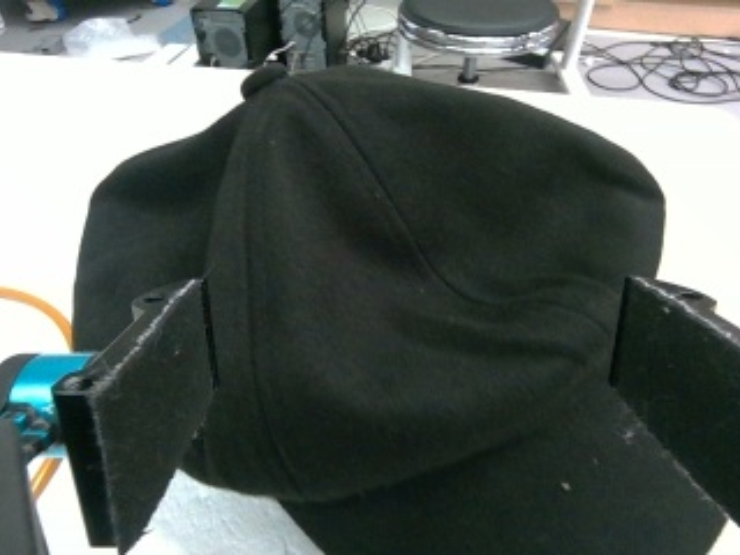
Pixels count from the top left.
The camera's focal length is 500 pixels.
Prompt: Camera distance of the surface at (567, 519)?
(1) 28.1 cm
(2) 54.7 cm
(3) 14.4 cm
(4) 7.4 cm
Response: (3) 14.4 cm

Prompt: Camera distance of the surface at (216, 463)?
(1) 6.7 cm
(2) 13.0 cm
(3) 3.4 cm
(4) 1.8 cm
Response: (2) 13.0 cm

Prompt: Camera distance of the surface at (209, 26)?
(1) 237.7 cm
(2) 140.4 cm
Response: (2) 140.4 cm

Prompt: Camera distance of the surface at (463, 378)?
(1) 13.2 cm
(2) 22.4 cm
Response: (1) 13.2 cm

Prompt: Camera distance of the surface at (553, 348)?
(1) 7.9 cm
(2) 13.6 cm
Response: (2) 13.6 cm

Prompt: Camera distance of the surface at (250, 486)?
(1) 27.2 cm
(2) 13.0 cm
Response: (2) 13.0 cm

